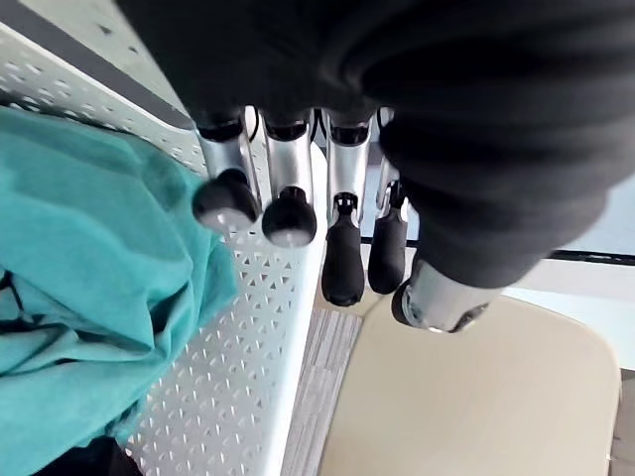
depth to the teal cloth at <80, 258>:
129 mm
the spot at <91, 46>/the spot at <401, 170> closer to camera:
the spot at <401, 170>
the spot at <127, 52> / the teal cloth at <80, 258> distance:
86 mm
viewer distance to the spot at <116, 70>:
103 mm
